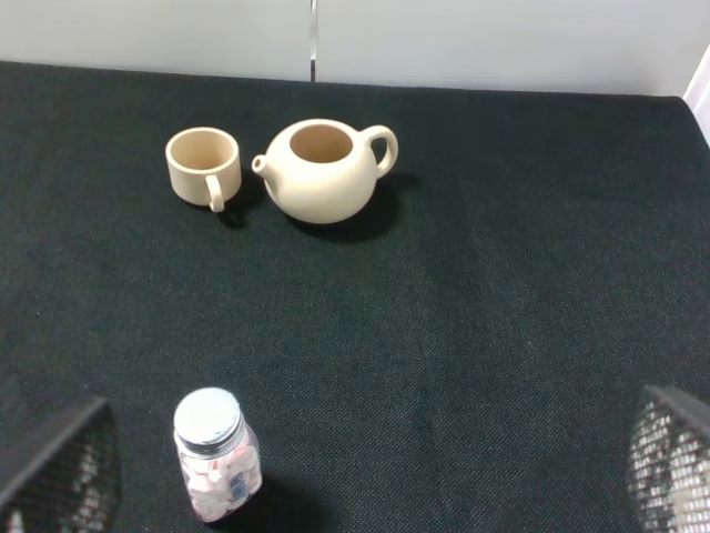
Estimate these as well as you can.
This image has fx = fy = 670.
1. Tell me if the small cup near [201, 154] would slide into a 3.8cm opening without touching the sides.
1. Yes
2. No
2
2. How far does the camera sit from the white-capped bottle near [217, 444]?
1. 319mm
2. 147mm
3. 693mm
1
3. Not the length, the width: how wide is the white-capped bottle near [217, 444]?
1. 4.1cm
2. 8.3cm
1
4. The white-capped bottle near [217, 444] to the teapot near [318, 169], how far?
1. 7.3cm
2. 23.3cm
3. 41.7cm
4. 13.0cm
2
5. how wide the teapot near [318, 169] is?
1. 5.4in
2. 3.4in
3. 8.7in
2
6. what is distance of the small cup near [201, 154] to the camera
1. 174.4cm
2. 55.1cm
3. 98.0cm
2
